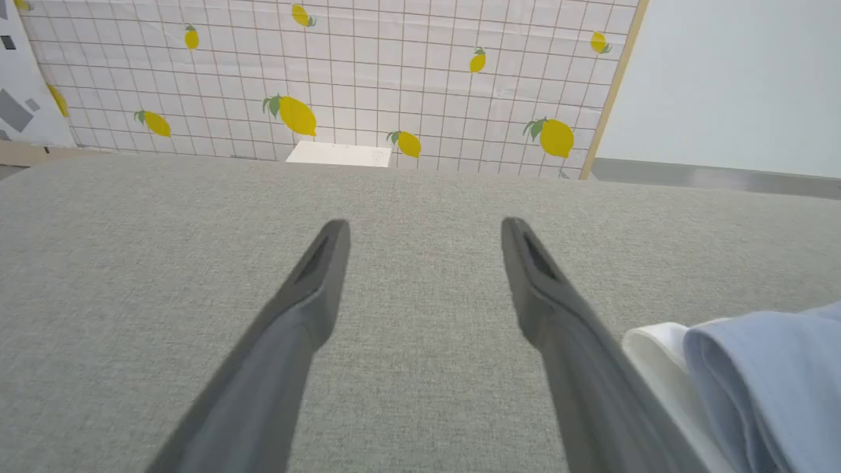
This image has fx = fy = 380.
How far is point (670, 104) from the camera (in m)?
1.004
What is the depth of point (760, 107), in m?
0.992
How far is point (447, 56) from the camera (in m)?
0.785
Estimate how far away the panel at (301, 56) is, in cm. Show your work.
True size ≈ 126.0 cm
Edge pixels: (36, 56), (622, 56)
Size in pixels = 622 - 36 = 586 px
Depth = focal length * true size / size in pixels = 380 * 126.0 / 586 = 81.7 cm
